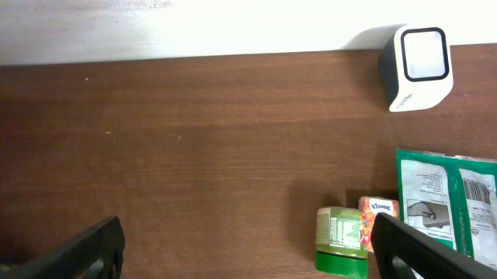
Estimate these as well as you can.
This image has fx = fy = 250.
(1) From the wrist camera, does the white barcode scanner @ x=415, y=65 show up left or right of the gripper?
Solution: Easy: right.
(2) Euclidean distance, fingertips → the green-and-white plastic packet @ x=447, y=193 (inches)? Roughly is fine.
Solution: It measures 15 in.
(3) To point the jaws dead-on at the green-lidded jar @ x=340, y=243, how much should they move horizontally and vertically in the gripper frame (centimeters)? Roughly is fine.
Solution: You'd move 12 cm right and 19 cm down.
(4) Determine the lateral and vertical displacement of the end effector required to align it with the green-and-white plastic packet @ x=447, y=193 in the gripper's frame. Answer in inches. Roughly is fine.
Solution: You'd move 11 in right and 6 in down.
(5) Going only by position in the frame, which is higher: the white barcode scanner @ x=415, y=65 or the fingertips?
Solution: The white barcode scanner @ x=415, y=65 is higher in the frame.
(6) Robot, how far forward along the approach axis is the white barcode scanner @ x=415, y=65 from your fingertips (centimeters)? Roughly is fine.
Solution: Around 34 cm forward.
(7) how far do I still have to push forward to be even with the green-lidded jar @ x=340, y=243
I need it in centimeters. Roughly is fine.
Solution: Roughly 16 cm ahead of the tips.
